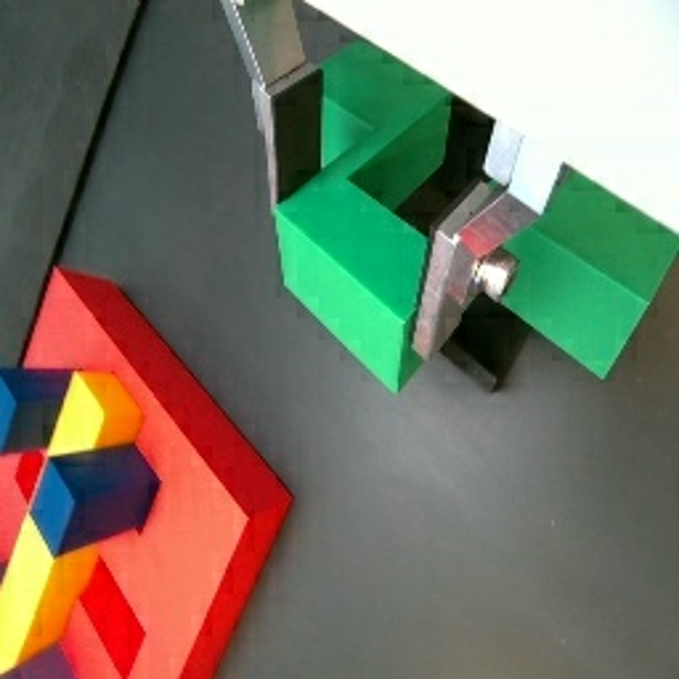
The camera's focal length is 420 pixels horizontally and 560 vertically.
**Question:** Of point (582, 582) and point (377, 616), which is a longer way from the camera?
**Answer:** point (377, 616)

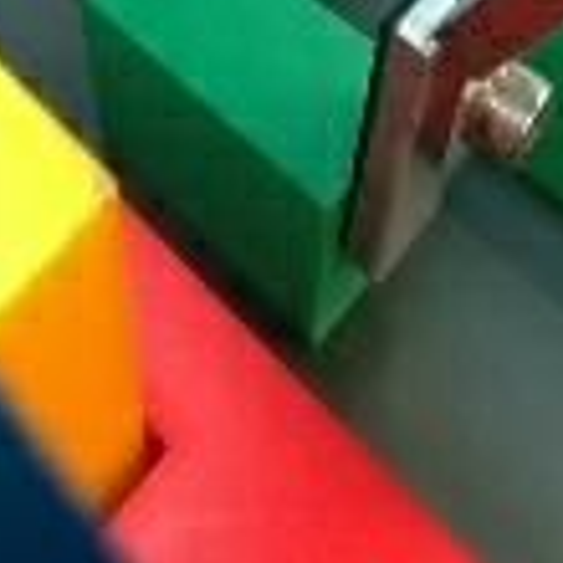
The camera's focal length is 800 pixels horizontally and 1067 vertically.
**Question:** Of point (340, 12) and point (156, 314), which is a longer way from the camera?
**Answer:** point (340, 12)

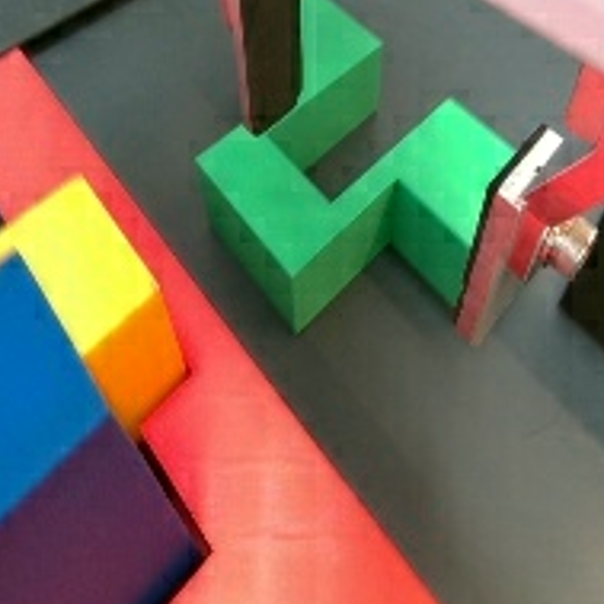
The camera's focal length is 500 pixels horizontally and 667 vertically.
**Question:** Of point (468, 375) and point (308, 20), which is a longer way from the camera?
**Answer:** point (308, 20)

